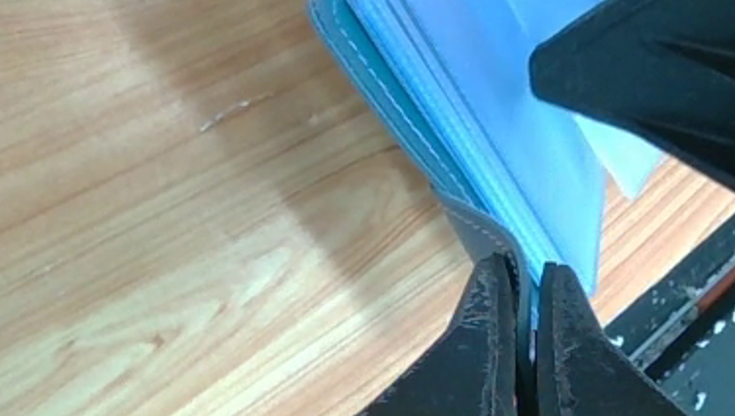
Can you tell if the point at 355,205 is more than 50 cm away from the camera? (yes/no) No
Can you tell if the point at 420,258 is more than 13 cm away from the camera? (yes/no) Yes
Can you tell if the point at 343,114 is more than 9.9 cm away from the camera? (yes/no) Yes
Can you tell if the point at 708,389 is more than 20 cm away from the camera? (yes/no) Yes
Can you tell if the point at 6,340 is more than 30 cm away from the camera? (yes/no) No
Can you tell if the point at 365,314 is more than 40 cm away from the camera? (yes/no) No
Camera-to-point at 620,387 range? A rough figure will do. 9 cm
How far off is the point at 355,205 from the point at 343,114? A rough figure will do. 2 cm
